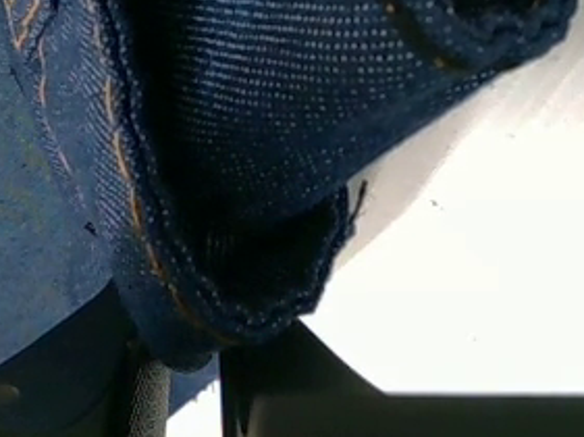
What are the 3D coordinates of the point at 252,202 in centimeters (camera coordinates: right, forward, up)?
(-0.5, 9.9, 0.2)

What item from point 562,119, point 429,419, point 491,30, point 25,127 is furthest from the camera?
point 25,127

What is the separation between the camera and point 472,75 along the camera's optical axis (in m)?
0.087

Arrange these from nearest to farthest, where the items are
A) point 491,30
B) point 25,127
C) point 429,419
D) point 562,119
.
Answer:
point 429,419 < point 491,30 < point 562,119 < point 25,127

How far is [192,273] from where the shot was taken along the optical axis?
0.312 ft

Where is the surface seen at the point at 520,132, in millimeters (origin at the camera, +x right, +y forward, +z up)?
(54, 197, 21)

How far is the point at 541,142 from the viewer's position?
0.645 feet

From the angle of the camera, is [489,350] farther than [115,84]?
Yes

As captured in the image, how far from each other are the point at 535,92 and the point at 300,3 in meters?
0.118

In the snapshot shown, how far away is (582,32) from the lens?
175mm

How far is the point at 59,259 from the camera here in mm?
248

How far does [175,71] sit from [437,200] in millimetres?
134

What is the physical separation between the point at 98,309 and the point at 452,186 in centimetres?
13.1

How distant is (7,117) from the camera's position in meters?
0.225

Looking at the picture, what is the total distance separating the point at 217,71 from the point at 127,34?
12 millimetres

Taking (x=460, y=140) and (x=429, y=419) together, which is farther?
(x=460, y=140)

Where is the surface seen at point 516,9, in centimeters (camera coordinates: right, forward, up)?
(2.4, 8.6, 2.2)

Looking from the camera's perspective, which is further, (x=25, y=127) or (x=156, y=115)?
(x=25, y=127)

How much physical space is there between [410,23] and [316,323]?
19.1cm

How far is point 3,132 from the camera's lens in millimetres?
229

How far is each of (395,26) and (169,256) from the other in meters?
0.036

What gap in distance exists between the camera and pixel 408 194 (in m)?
0.219

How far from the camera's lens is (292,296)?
4.01 inches
